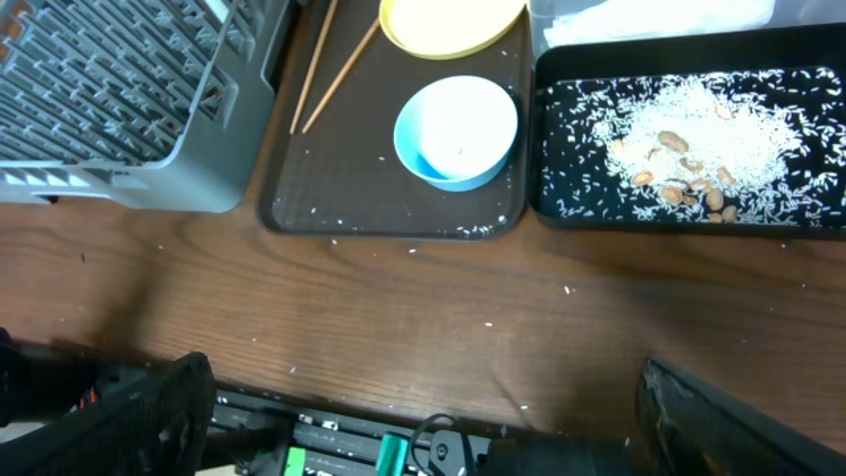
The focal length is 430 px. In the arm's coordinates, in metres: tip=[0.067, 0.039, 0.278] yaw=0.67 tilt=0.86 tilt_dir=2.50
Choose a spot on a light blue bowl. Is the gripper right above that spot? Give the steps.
Light blue bowl: pixel (456, 120)
Spot straight below the gripper: (522, 408)
Gap right in the image: about -0.042 m
Gap up in the image: about 0.281 m
Image right, in the arm's axes = (cos(yaw), sin(yaw)) = (cos(0.67), sin(0.67)) = (0.784, 0.621)
Image up, in the arm's axes = (-sin(yaw), cos(yaw)) = (-0.621, 0.784)
Move = gap right * image right + gap up * image up = -0.042 * (0.784, 0.621) + 0.281 * (-0.621, 0.784) = (-0.207, 0.194) m
Goal = tip + move = (0.067, 0.039) + (-0.207, 0.194) = (-0.140, 0.233) m
Length of the move = sqrt((-0.207)^2 + 0.194^2) = 0.284 m
Lined up (within 0.02 m)? 0.284 >= 0.02, so no
